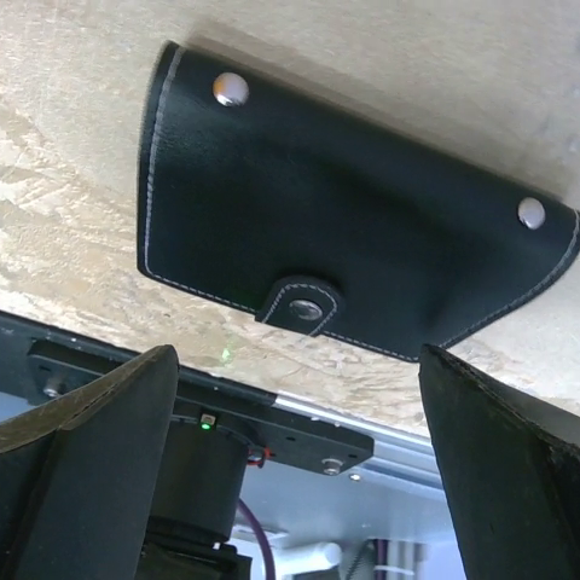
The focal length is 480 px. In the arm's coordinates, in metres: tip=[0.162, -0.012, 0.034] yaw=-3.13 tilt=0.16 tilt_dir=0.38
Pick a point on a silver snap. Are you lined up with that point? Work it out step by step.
Silver snap: at (231, 87)
Where the gripper would land: (300, 329)
Error right in the picture ~ -0.015 m
Error up in the picture ~ 0.079 m
Picture right, in the arm's axes = (cos(yaw), sin(yaw)) = (cos(-3.13), sin(-3.13)) = (-1.000, -0.012)
Picture up, in the arm's axes = (-sin(yaw), cos(yaw)) = (0.012, -1.000)
Move = error right * picture right + error up * picture up = -0.015 * (-1.000, -0.012) + 0.079 * (0.012, -1.000) = (0.016, -0.079) m
Target = tip + move = (0.162, -0.012) + (0.016, -0.079) = (0.178, -0.091) m
Length of the move = sqrt(0.016**2 + (-0.079)**2) = 0.081 m
Lined up (within 0.02 m)? 0.081 >= 0.02, so no
